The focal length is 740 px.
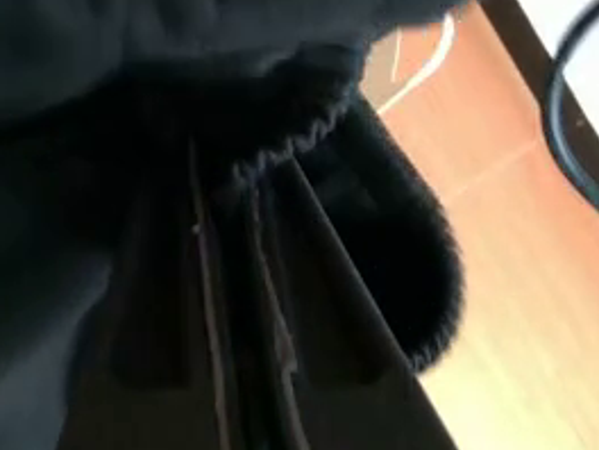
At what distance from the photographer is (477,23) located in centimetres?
153.7

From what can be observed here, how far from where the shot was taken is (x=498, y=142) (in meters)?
1.57

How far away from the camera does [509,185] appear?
5.172 feet

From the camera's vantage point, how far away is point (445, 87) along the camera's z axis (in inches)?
59.69

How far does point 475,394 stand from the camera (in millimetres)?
1456

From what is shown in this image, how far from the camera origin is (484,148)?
1556mm

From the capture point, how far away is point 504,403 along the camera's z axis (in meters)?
1.47

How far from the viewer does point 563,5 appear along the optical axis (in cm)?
135.3

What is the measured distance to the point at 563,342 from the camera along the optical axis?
1539 millimetres
